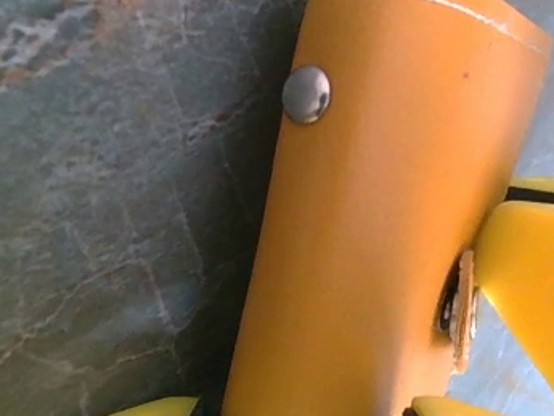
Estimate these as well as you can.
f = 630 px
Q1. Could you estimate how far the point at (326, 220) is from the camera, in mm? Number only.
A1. 74

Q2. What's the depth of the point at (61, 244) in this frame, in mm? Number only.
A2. 69

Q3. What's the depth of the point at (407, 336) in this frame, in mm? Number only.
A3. 87

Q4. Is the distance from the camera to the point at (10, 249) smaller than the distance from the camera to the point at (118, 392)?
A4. Yes.

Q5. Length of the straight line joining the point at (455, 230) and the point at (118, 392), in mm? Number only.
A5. 51

